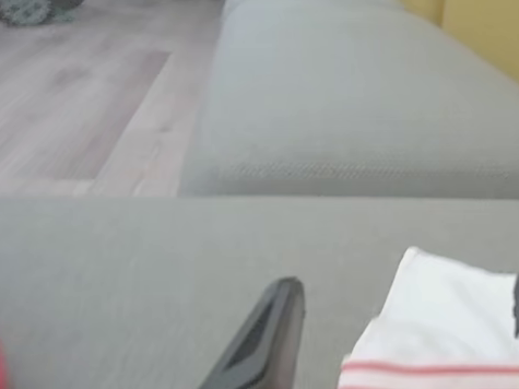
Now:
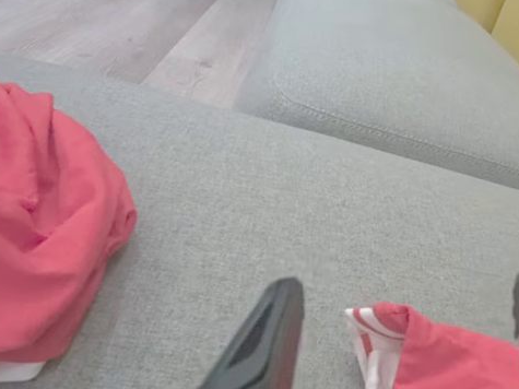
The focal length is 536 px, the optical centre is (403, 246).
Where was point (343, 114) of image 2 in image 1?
[286, 163]
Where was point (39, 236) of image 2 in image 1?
out of view
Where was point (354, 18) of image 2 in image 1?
[289, 52]
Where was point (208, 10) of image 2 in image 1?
[159, 73]
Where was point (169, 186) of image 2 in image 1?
[66, 326]
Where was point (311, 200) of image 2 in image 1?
[235, 294]
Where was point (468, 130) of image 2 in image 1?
[423, 144]
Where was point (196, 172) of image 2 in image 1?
[98, 297]
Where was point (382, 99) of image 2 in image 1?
[326, 136]
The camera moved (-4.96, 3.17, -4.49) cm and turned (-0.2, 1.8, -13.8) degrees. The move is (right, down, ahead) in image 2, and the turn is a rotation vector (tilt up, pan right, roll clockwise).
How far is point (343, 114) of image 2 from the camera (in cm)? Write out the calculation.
Same point in image 1: (286, 163)
Lens distortion: small
Without the rotation = (286, 163) rotated by (0.2, -1.8, 13.8) degrees = (292, 133)
Parallax in x = 292 - 343 = -51 px
Pixels from centre = 292 - 403 = -111 px
Depth = (focal length * move right - pixels from centre * move ahead) / parallax = (536 * (-4.96) - (-111) * (-4.49)) / (-51) = (-2658.56 - 498.39) / (-51) = -3156.95 / (-51) = 61.9 cm
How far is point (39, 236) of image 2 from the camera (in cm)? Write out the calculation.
Same point in image 1: out of view, so can't triangulate
Depth by eye ~ 20.1 cm
